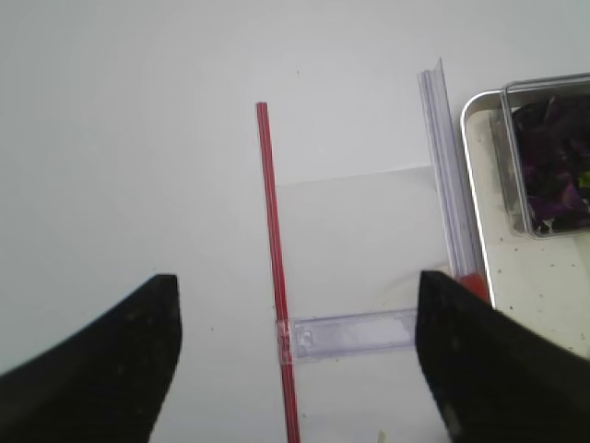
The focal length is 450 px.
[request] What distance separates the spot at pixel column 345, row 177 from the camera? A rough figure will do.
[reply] Estimated at 17 inches.
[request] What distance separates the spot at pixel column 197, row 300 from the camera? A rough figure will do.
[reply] Estimated at 17 inches.
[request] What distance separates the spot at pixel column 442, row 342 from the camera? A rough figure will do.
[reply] Estimated at 4 inches.
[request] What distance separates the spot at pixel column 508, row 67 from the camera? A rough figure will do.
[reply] Estimated at 17 inches.
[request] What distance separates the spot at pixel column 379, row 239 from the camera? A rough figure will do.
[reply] Estimated at 17 inches.
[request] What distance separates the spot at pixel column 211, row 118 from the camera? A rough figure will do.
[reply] Estimated at 18 inches.
